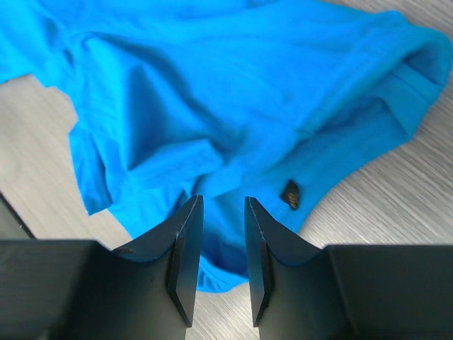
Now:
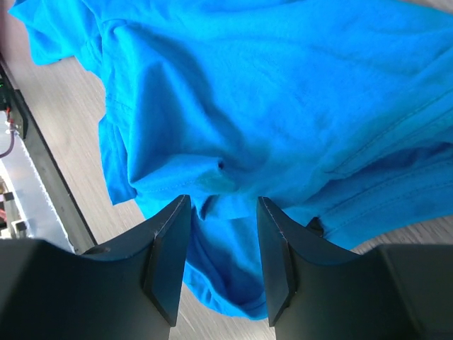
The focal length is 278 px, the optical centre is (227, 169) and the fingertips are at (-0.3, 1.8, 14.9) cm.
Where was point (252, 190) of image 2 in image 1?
[237, 164]
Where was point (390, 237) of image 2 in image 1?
[348, 181]
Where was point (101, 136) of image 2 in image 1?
[73, 146]
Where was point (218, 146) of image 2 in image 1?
[200, 132]
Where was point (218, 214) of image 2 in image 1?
[206, 193]
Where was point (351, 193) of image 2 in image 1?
[315, 151]
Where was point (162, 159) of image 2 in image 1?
[151, 150]
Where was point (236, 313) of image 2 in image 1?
[227, 288]
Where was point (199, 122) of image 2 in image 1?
[182, 114]
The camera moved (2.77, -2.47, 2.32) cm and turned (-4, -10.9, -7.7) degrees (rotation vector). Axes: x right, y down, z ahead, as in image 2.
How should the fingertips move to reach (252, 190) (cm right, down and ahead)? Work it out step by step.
In image 1: (237, 164)
Lens distortion: small
With the camera's turn undone = (237, 164) rotated by (4, 10.9, 7.7) degrees = (293, 149)
Parallax in x = 293 - 252 = 41 px
Pixels from centre = 293 - 227 = 66 px
Depth = (focal length * move right - pixels from centre * move ahead) / parallax = (278 * 2.77 - 66 * 2.32) / 41 = (770.06 - 153.12) / 41 = 616.94 / 41 = 15.0 cm
Right of the camera = (x - centre x) * depth / focal length = (252 - 227) * 15.0 / 278 = 1.3 cm
Down from the camera = (y - centre y) * depth / focal length = (190 - 169) * 15.0 / 278 = 1.1 cm
Offset = (right, down, depth) - fingertips = (1.3, 1.1, 15.0) - (-0.3, 1.8, 14.9) = (1.6, -0.7, 0.1) cm
Between the fingers? maybe
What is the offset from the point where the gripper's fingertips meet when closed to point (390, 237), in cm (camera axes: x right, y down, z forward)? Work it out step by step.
In image 1: (348, 181)
Lens distortion: small
With the camera's turn undone = (348, 181) rotated by (4, 10.9, 7.7) degrees = (415, 183)
Parallax in y = 183 - 237 = -54 px
Pixels from centre = 183 - 169 = 14 px
Depth = (focal length * move down - pixels from centre * move ahead) / parallax = (278 * (-2.47) - 14 * 2.32) / (-54) = (-686.66 - 32.48) / (-54) = -719.14 / (-54) = 13.3 cm
Right of the camera = (x - centre x) * depth / focal length = (390 - 227) * 13.3 / 278 = 7.8 cm
Down from the camera = (y - centre y) * depth / focal length = (237 - 169) * 13.3 / 278 = 3.3 cm
Offset = (right, down, depth) - fingertips = (7.8, 3.3, 13.3) - (-0.3, 1.8, 14.9) = (8.1, 1.5, -1.6) cm
Between the fingers? no
